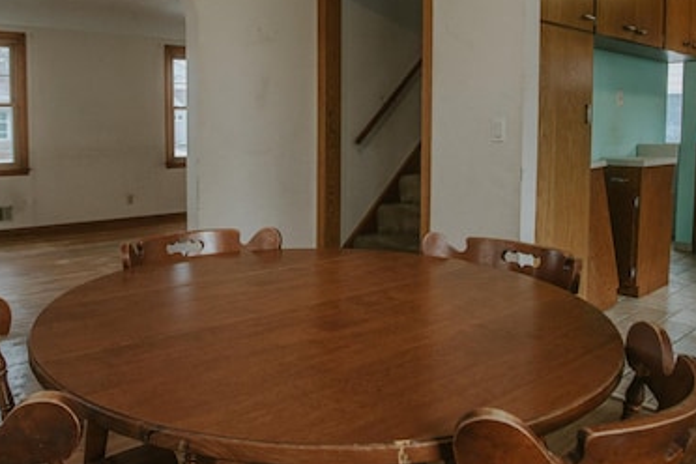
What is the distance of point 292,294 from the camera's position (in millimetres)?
1611

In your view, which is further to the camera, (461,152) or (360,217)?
(360,217)

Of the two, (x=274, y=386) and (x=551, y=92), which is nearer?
(x=274, y=386)

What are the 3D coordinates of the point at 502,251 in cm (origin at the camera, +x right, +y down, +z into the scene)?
(53, 6, 214)

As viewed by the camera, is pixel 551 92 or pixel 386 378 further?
pixel 551 92

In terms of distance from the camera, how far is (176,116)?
763 centimetres

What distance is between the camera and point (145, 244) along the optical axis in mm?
2077

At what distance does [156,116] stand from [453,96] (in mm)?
5265

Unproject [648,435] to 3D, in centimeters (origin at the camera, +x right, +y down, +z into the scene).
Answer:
(39, 27, 85)

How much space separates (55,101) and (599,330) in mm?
6725

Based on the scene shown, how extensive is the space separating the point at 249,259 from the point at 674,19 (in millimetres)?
3947

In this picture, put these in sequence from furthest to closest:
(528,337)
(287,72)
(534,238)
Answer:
1. (287,72)
2. (534,238)
3. (528,337)

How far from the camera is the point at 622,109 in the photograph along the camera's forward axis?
5.28m

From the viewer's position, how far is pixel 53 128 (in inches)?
259

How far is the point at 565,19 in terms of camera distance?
3.30 meters

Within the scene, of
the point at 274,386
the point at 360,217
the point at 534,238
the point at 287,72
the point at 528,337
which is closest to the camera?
the point at 274,386

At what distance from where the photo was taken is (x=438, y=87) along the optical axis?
329 centimetres

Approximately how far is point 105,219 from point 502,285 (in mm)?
6435

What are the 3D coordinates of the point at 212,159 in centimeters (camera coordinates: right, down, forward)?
(-85, -45, 356)

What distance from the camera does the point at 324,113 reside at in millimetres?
4015

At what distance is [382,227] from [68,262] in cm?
300

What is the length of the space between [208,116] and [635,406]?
2.87 metres

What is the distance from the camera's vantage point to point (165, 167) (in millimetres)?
7630
